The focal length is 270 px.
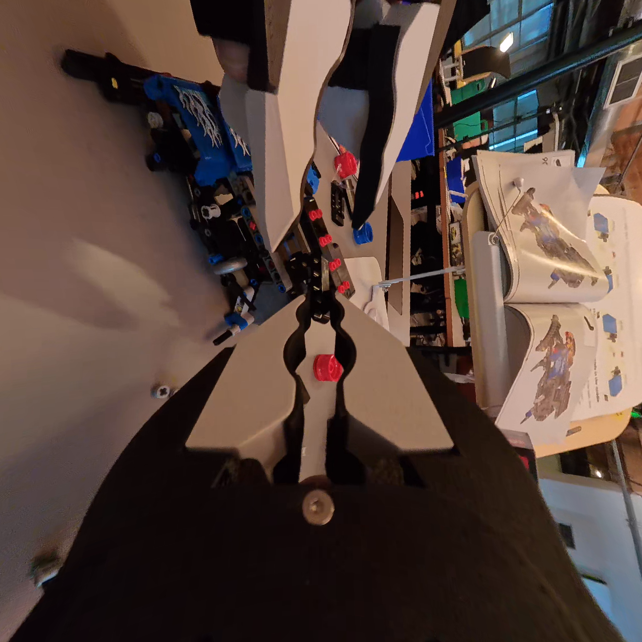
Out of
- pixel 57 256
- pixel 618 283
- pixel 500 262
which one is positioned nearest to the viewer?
pixel 57 256

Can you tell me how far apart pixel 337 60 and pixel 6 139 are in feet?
0.473

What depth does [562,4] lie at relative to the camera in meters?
4.733

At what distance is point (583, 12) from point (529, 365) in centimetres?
769.7

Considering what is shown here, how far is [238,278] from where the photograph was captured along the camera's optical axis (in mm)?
190

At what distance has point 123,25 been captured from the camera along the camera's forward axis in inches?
6.29

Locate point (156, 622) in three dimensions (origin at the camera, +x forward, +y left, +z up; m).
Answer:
(0.037, 0.023, -0.042)

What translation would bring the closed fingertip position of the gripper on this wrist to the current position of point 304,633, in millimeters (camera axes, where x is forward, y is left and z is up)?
(-116, 3, -57)

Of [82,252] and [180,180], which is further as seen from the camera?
[180,180]

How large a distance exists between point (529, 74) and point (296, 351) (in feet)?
3.944

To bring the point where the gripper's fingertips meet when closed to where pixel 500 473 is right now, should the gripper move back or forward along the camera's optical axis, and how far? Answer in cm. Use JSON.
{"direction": "back", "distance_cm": 9.4}

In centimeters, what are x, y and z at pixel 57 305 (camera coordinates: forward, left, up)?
(12.7, 12.4, 0.7)

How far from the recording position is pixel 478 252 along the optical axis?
1.017 ft

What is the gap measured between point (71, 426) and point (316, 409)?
0.211m

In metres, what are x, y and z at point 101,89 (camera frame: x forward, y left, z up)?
(0.146, 0.119, 0.126)

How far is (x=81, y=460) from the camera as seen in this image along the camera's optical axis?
0.130 meters

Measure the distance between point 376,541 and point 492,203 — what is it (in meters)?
0.364

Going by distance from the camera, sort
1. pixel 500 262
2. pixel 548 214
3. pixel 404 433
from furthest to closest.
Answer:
pixel 548 214 → pixel 500 262 → pixel 404 433

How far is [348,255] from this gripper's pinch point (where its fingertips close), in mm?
258

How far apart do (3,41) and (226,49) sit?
10.9 cm

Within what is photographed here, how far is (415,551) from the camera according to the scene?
44mm

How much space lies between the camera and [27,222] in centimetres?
12.0

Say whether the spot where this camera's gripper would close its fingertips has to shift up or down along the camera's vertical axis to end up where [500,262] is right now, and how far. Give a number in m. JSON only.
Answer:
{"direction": "up", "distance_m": 0.050}

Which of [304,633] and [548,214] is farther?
[548,214]

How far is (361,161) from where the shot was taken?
0.504ft

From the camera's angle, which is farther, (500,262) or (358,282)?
(358,282)

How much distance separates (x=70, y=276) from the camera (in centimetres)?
13.1
